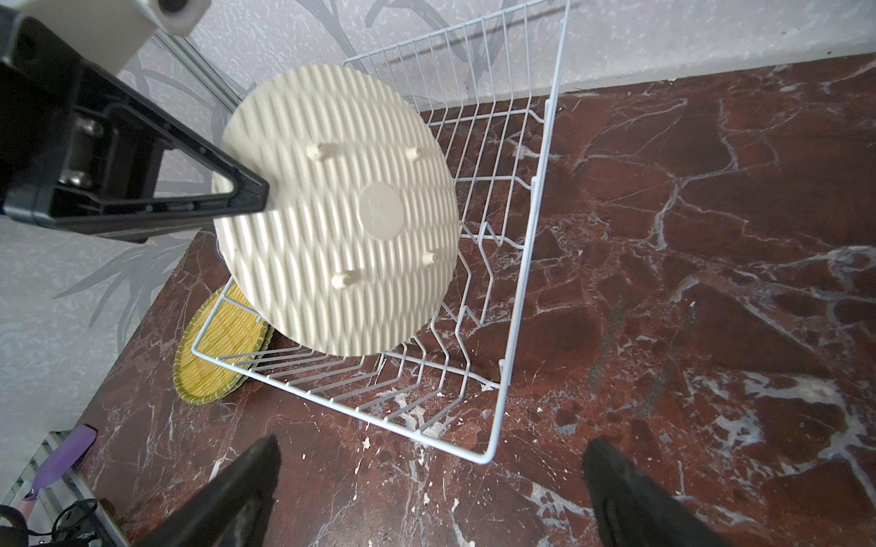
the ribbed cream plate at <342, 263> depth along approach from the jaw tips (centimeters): 10.6
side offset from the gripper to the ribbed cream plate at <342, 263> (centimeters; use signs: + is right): -5.3
